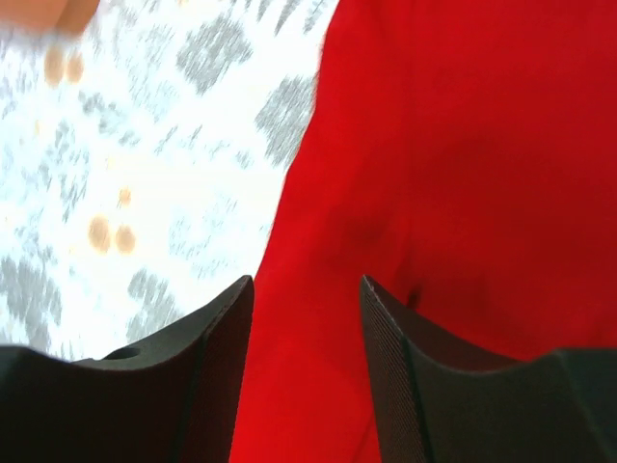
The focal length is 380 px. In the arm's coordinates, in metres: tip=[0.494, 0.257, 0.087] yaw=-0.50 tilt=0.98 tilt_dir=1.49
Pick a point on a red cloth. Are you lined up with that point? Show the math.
Red cloth: at (453, 173)
Going straight down, the gripper lands at: (369, 270)
Offset right in the image ≈ 0.043 m
Offset up in the image ≈ 0.049 m
Image right, in the arm's axes = (cos(yaw), sin(yaw)) = (cos(-0.50), sin(-0.50)) = (0.878, -0.479)
Image up, in the arm's axes = (-sin(yaw), cos(yaw)) = (0.479, 0.878)
Move = offset right × image right + offset up × image up = 0.043 × (0.878, -0.479) + 0.049 × (0.479, 0.878) = (0.061, 0.022) m
Goal = tip + move = (0.494, 0.257) + (0.061, 0.022) = (0.555, 0.279) m
Length of the move = √(0.061² + 0.022²) = 0.065 m
Lined up (within 0.02 m)? 0.065 ≥ 0.02, so no
